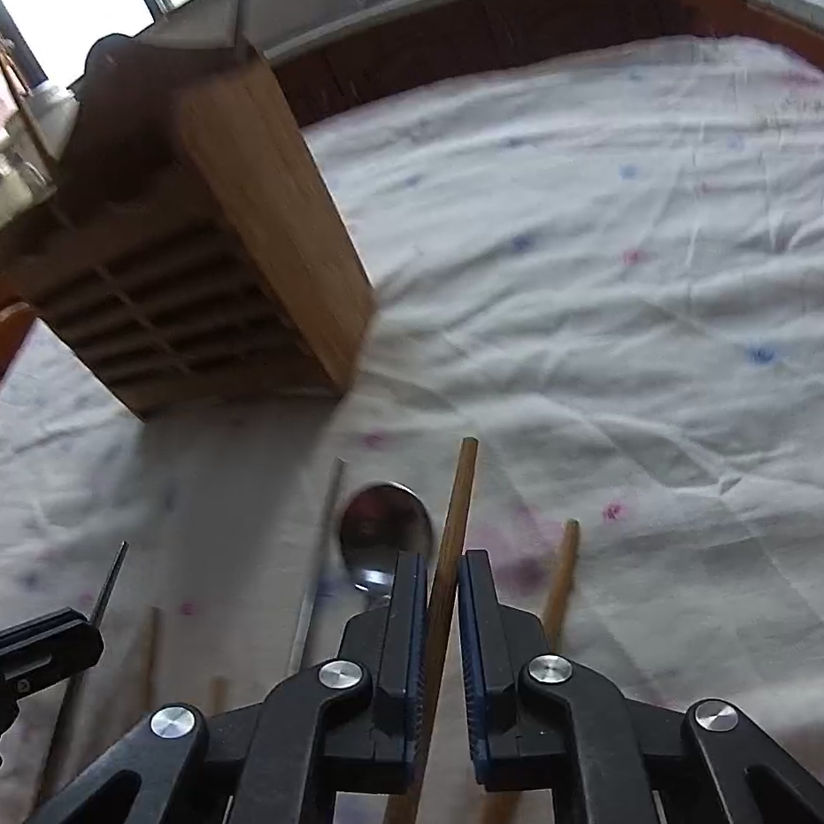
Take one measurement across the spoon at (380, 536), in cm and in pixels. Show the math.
True size ≈ 3.3 cm
Endpoints: (346, 570), (419, 499)
Apparent size = sqrt((419 - 346)^2 + (570 - 499)^2) = 102 px
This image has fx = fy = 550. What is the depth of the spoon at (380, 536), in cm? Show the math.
Distance = focal length * true size / apparent size = 550 * 3.3 / 102 = 17.8 cm
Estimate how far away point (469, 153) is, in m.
0.34
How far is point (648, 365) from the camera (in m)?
0.19
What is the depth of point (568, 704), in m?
0.07
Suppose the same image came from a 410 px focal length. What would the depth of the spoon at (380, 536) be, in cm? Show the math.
Distance = focal length * true size / apparent size = 410 * 3.3 / 102 = 13.3 cm
